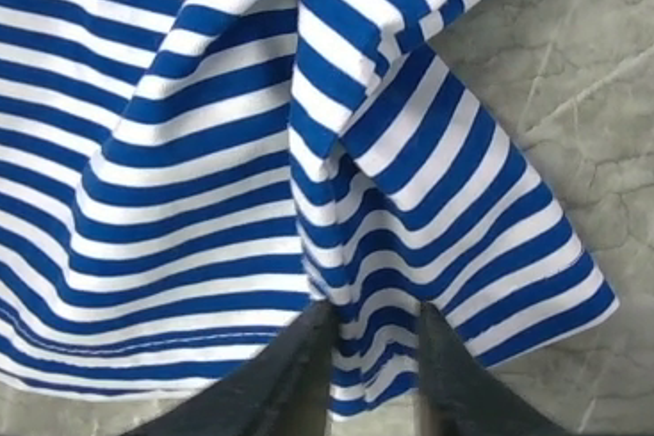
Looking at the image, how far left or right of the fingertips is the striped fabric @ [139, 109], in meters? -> 0.053 left
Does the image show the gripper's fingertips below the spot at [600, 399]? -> no
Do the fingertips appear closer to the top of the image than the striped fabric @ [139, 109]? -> no
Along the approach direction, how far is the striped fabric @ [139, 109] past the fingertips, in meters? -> 0.041
